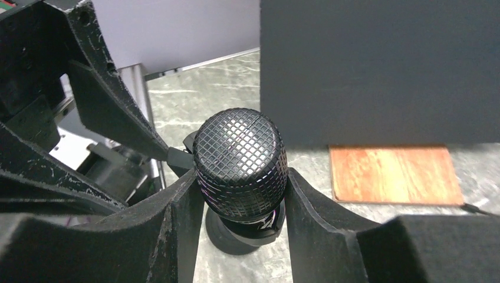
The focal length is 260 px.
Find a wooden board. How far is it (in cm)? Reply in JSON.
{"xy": [392, 175], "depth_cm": 45.5}
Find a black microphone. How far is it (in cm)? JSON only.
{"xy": [240, 162], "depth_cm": 9.8}
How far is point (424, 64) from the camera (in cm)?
35.1
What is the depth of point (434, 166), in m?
0.46
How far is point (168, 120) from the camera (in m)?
0.52
